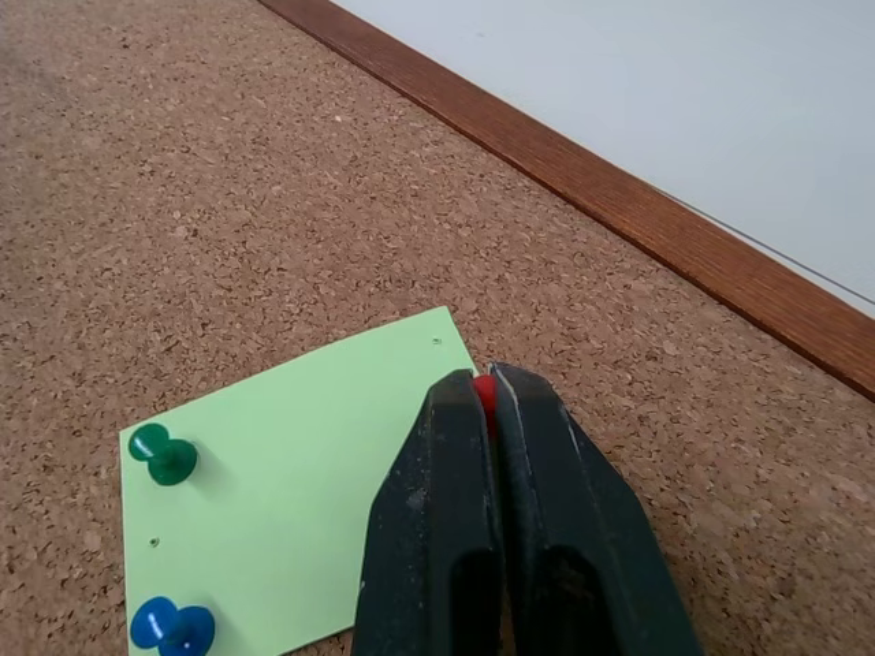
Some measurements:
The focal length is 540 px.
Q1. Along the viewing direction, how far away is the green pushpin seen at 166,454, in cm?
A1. Roughly 9.6 centimeters

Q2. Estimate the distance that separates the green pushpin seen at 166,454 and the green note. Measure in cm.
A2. Roughly 2.3 centimeters

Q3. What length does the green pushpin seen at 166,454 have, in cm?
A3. Roughly 1.3 centimeters

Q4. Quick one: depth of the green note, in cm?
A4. Roughly 9.9 centimeters

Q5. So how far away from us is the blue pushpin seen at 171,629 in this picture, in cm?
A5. Roughly 8.1 centimeters

